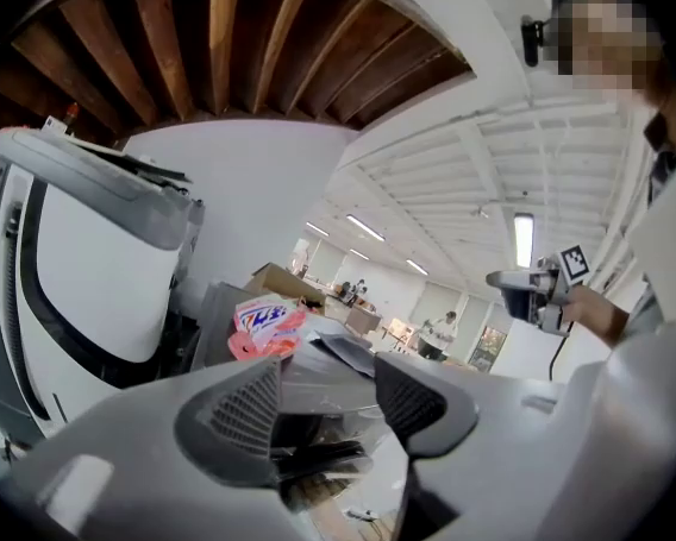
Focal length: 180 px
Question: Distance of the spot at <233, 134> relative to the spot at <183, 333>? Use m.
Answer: ~1.667 m

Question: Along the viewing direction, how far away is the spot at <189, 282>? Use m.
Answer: ~1.196 m

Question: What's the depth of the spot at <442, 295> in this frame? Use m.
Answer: ~5.454 m

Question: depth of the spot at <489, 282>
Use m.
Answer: ~0.300 m

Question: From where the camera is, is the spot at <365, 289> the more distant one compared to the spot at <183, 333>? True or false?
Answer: true

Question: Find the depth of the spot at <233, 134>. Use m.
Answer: ~1.075 m

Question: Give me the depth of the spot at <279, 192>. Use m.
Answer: ~1.410 m

